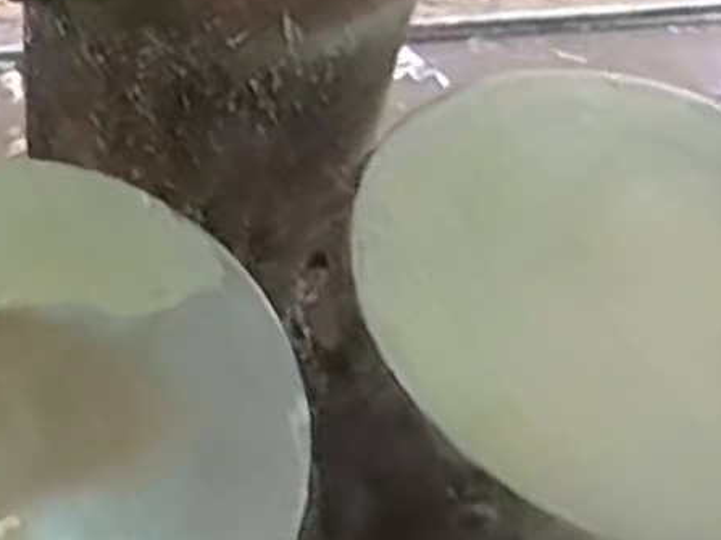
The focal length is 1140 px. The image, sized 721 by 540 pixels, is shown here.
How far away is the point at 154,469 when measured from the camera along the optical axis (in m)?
0.662

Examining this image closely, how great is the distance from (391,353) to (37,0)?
1.461 feet

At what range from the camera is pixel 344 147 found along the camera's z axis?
3.476 feet

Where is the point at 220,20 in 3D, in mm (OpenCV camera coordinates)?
(-109, -195, 870)

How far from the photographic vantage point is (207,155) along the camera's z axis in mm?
986

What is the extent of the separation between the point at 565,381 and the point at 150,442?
284 millimetres

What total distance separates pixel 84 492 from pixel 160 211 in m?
0.209

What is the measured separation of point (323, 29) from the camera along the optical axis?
0.907 metres

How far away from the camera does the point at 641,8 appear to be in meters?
2.375

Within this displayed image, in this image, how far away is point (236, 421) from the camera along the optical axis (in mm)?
690

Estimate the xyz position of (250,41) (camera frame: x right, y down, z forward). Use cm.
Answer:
(-8.7, -18.2, 89.3)

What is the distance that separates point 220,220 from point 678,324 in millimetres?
434

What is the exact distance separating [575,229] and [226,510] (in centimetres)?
33.0

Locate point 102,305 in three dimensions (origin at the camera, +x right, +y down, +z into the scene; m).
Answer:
(-0.164, 0.023, 0.715)

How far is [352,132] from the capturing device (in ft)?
3.425

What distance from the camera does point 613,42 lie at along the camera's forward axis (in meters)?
2.326

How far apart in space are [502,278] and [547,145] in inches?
4.65

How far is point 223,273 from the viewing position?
2.482ft
